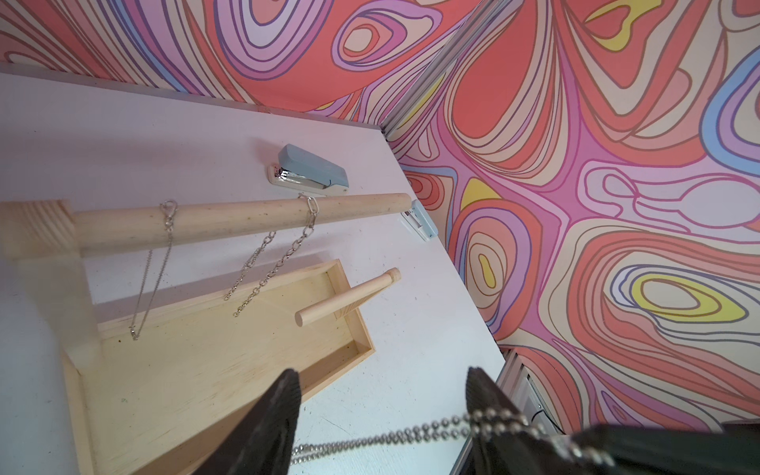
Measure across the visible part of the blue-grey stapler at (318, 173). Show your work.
Real size ≈ 13.5 cm
Opposite edges: (278, 163), (347, 180)
Size in the image = sqrt((347 - 278)^2 + (180 - 163)^2) = 71 px
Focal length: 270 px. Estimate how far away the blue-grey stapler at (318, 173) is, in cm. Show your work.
Distance = focal length * real size / size in the image = 270 * 13.5 / 71 = 51.3 cm
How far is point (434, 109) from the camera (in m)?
0.77
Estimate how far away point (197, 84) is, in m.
0.46
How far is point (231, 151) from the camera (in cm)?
44.5
